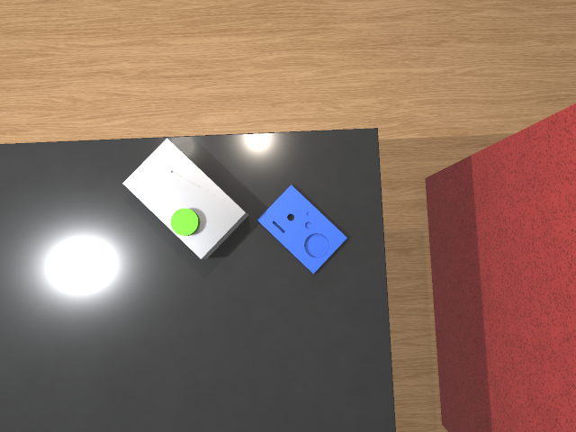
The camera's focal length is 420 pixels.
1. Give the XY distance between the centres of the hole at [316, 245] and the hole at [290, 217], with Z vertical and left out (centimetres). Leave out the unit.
7.4
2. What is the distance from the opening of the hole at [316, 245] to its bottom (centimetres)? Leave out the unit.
0.8
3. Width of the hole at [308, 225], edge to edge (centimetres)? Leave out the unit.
1.4
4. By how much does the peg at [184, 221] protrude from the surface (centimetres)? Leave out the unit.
1.6
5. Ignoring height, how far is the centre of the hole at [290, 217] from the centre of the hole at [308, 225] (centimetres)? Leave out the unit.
3.8
